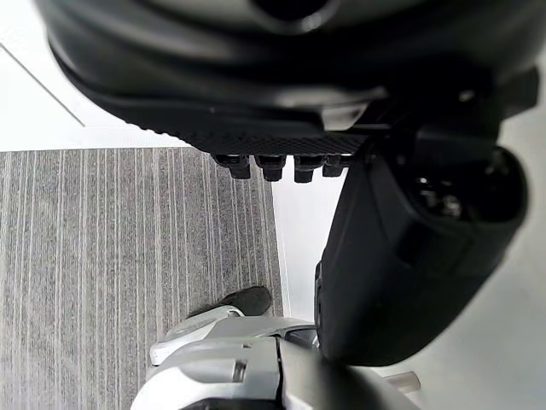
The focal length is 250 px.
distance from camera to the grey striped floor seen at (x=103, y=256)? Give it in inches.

22.0 in

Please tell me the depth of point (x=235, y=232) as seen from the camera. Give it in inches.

24.3 in

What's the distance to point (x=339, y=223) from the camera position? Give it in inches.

2.7 in

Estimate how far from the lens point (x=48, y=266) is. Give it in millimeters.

536 mm

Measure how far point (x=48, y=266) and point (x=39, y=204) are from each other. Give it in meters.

0.140 m

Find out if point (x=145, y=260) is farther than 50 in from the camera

No

